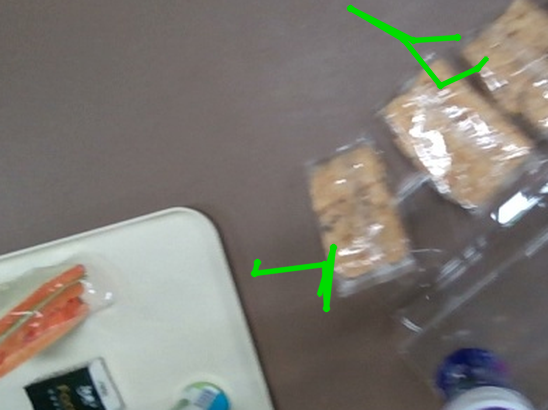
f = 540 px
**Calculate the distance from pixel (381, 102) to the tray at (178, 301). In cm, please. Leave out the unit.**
25.6

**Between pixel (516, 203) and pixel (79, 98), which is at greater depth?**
pixel (79, 98)

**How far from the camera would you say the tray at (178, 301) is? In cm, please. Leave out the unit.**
50.8

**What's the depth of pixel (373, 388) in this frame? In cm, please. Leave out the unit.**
48.1

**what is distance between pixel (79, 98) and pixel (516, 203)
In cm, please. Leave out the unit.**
39.1

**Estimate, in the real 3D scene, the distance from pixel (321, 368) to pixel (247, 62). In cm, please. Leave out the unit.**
28.0

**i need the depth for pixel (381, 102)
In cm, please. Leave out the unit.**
44.8

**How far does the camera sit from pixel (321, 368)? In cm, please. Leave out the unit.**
48.9

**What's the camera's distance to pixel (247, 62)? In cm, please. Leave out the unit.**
46.8

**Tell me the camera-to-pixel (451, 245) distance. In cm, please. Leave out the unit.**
44.9

